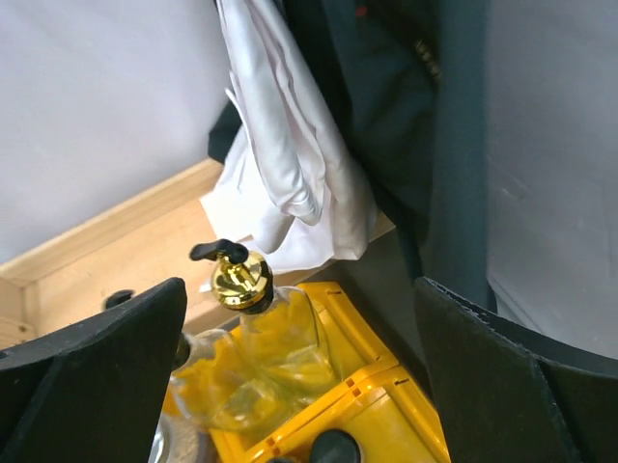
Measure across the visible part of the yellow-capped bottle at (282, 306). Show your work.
Real span ≈ 5.4 cm
Opposite edges: (242, 330), (305, 294)
Span in the image = √((305 - 242)² + (330 - 294)²) = 73 px
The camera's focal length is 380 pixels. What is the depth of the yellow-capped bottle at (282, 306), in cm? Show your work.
Distance = focal length × real span / span in the image = 380 × 5.4 / 73 = 28.1 cm
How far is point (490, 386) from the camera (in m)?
0.088
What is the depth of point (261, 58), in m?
0.199
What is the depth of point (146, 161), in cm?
56.8
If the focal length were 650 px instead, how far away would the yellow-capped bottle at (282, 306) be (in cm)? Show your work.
Distance = focal length × real span / span in the image = 650 × 5.4 / 73 = 48.1 cm
